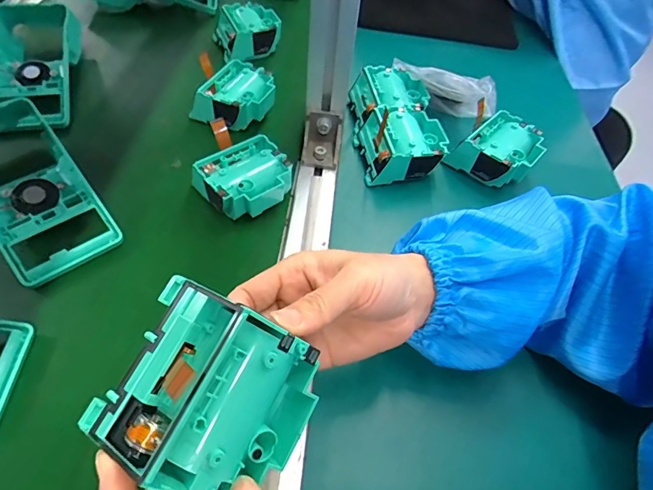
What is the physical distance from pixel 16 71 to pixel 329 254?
45.9 centimetres

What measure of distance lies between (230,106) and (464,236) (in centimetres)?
27.8

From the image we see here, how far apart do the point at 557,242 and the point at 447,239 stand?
67 millimetres

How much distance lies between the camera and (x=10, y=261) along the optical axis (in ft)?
1.082

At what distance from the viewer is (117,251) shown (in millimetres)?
352

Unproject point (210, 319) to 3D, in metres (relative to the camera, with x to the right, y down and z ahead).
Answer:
(-0.051, 0.033, 0.184)

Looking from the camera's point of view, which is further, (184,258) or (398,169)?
(398,169)

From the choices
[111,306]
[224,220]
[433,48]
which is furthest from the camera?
[433,48]

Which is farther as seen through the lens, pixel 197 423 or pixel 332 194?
pixel 332 194

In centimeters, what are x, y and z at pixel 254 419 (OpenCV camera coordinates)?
(-3.1, 7.5, 18.2)

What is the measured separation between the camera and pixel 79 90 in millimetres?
493

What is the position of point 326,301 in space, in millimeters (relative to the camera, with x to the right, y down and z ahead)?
(0, 27, 202)

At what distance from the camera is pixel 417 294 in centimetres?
24.3

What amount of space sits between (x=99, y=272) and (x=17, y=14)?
1.214ft

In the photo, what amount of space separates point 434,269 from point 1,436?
11.51 inches

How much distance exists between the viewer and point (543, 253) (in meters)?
0.257

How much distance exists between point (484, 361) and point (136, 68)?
54.0 cm

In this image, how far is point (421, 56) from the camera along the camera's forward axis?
63.9 centimetres

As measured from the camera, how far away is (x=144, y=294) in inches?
13.25

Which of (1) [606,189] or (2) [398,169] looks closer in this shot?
(2) [398,169]

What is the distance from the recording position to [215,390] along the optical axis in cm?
16.8

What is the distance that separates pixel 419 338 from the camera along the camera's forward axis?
0.877 feet

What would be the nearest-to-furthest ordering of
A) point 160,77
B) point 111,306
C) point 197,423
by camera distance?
point 197,423
point 111,306
point 160,77
